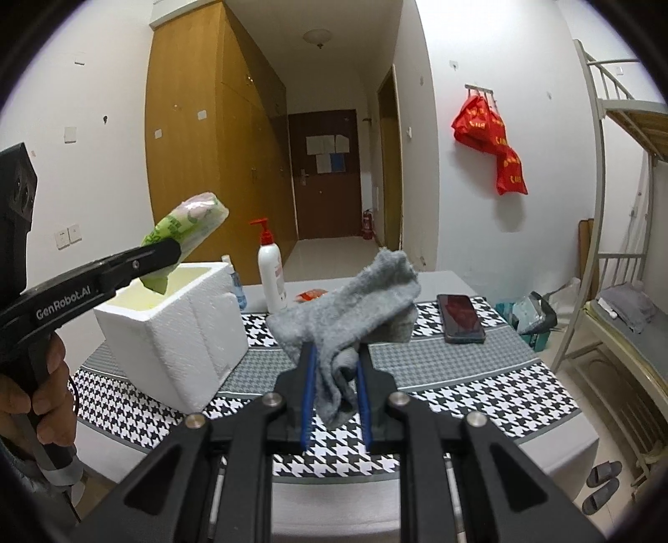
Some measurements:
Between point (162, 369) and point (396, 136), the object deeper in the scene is point (396, 136).
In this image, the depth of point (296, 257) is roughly 3.33 m.
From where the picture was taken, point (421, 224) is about 1.65 m away.
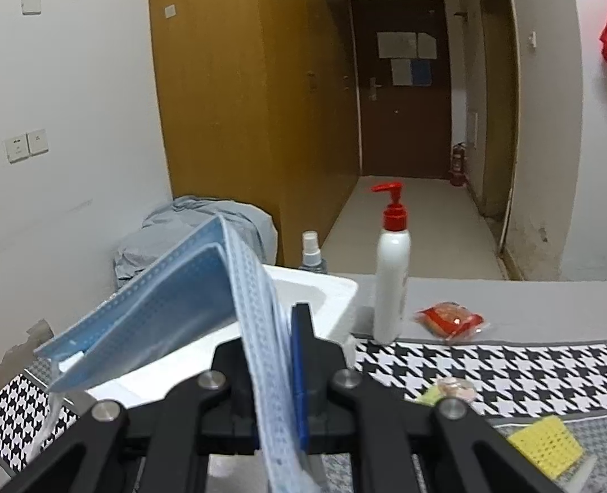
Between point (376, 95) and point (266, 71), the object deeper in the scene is point (376, 95).
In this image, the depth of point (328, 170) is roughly 2.41 m.
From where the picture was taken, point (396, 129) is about 3.57 m away.
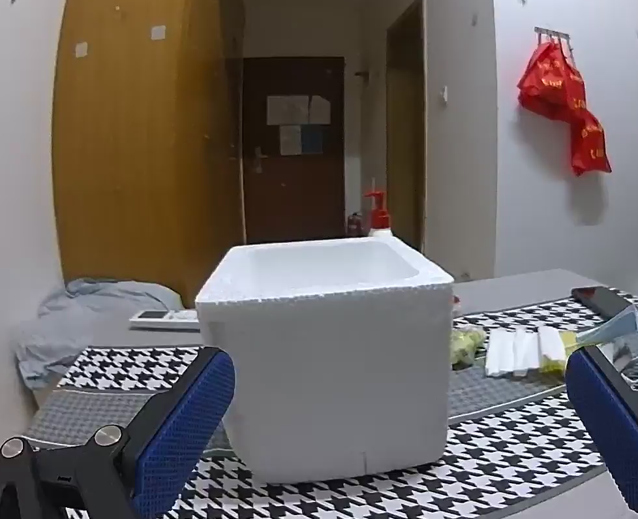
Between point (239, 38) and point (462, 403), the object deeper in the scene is point (239, 38).
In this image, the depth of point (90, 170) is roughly 1.41 m.
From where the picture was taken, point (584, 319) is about 0.52 m away.
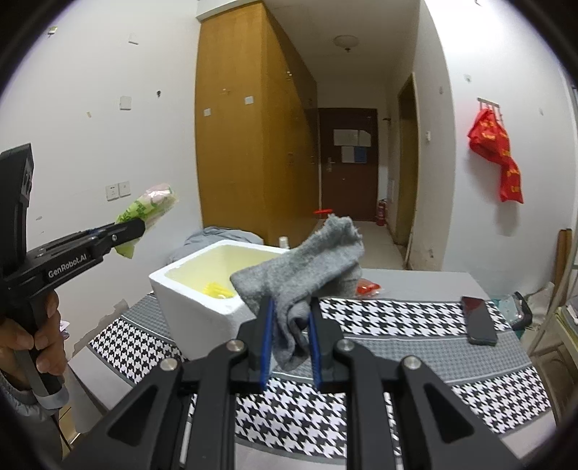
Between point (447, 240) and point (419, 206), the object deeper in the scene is point (419, 206).
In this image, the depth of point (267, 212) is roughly 1.61 m.
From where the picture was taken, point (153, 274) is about 0.29 m away.
